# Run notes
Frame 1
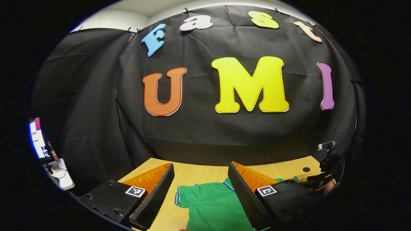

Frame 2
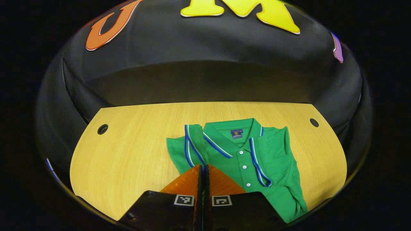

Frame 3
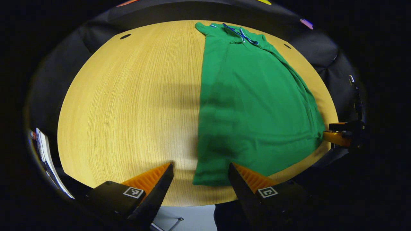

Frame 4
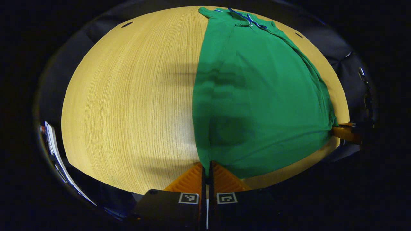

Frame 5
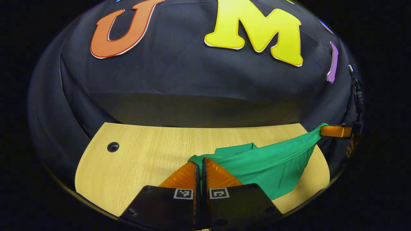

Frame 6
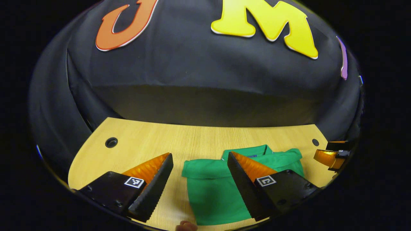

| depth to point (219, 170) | 22.6 cm |
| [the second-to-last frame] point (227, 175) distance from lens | 8.9 cm |
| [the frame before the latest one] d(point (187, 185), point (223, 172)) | 4.2 cm |
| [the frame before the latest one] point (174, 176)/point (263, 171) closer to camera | Point (174, 176) |
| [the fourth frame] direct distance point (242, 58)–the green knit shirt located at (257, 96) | 8.2 cm |
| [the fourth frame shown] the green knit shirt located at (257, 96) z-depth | 13.9 cm |
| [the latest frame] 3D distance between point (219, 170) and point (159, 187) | 19.0 cm |
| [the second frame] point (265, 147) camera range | 20.9 cm |
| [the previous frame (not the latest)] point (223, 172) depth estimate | 9.5 cm |
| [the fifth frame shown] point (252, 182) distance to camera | 16.8 cm |
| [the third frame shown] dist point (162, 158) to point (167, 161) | 0.9 cm |
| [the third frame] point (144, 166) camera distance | 12.3 cm |
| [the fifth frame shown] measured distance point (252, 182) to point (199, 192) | 18.4 cm |
